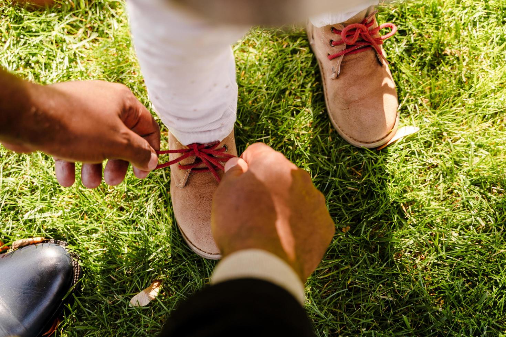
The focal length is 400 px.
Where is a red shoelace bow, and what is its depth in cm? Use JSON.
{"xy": [202, 155], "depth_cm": 35.9}
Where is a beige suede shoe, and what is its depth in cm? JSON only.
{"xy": [357, 79], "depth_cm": 40.9}
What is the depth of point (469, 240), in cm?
40.9
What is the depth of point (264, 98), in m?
0.44
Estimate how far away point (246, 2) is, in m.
0.17
